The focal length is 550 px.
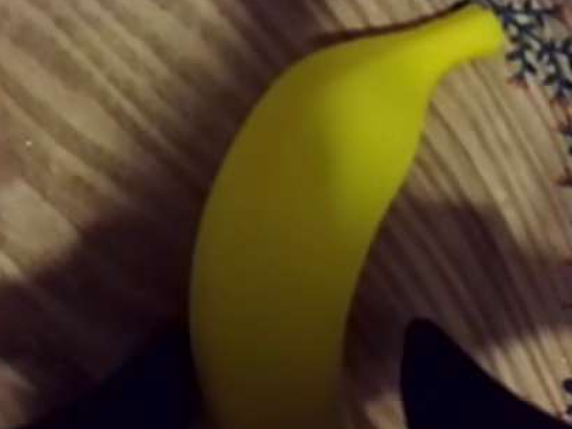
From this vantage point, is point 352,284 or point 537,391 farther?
point 537,391

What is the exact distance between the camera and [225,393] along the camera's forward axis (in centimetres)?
10.3

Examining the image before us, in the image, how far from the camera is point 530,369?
136 mm

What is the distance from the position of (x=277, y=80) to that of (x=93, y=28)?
0.043 meters

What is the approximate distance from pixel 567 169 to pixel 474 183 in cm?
2.5

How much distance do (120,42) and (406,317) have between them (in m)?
0.093

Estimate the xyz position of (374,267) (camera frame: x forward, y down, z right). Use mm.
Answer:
(128, 13, 21)

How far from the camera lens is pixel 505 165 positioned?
0.120 meters

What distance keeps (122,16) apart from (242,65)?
28 mm

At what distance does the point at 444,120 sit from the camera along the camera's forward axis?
11.7cm

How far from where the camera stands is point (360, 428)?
0.464 ft

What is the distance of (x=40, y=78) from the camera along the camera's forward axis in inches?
4.32

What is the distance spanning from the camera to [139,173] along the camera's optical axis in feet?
0.387

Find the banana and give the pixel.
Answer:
(294, 204)

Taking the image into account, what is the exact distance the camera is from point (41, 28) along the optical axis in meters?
0.106

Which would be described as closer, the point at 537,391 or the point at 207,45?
the point at 207,45

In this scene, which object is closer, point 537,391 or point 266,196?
point 266,196

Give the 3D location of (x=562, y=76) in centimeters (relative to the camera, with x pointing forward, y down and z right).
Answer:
(11.3, -3.3, 6.4)
